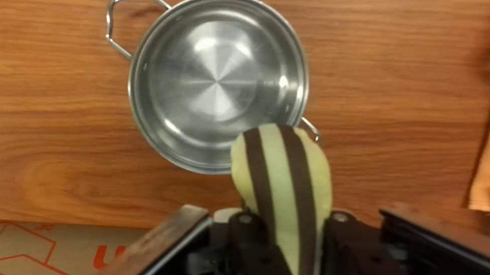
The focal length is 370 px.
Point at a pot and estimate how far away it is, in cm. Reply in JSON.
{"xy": [216, 84], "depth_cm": 23.0}
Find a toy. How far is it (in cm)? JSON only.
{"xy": [282, 184], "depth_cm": 13.3}
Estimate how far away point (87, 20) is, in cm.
22.9
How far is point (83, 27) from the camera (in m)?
0.230
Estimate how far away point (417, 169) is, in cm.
26.2
